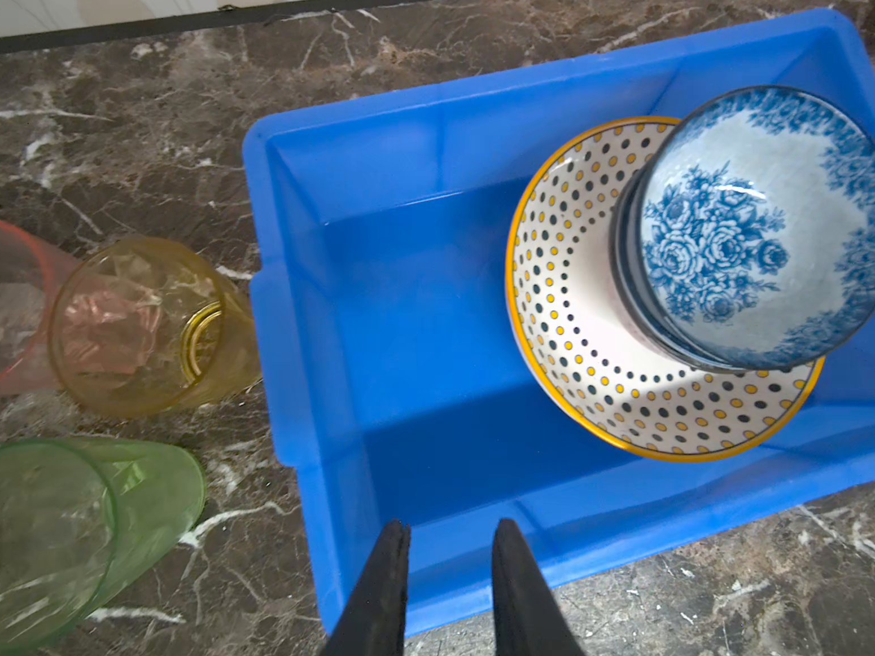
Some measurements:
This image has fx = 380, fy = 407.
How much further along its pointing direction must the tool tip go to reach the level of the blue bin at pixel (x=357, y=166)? approximately 7.6 inches
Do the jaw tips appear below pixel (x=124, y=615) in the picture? no
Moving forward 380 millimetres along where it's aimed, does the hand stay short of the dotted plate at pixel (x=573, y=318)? no
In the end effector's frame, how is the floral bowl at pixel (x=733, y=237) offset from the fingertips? right by 6.4 inches / up by 1.4 inches / forward by 5.9 inches
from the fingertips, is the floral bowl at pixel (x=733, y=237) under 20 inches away yes
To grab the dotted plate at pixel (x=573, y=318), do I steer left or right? right
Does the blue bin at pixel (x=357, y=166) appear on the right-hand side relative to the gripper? no
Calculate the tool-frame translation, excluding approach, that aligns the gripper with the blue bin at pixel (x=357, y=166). left by 2.1 inches / up by 2.6 inches
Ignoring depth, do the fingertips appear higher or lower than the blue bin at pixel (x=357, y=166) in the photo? lower
